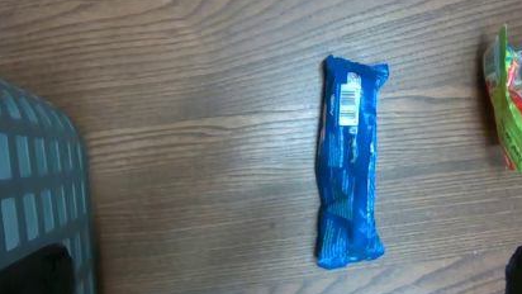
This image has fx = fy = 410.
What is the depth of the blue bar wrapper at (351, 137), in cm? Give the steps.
Actual span ≈ 18.1 cm
Opposite edges: (348, 262), (353, 62)
Apparent span = √((353 − 348)² + (262 − 62)²) = 200 px
Distance from the camera = focal length × actual span / apparent span = 410 × 18.1 / 200 = 37.1 cm
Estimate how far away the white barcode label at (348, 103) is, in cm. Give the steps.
Actual span ≈ 3.8 cm
Opposite edges: (347, 124), (350, 83)
Apparent span = √((350 − 347)² + (124 − 83)²) = 41 px
Distance from the camera = focal length × actual span / apparent span = 410 × 3.8 / 41 = 38.0 cm
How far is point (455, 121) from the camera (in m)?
0.401
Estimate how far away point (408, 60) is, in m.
0.402
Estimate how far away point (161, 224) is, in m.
0.380
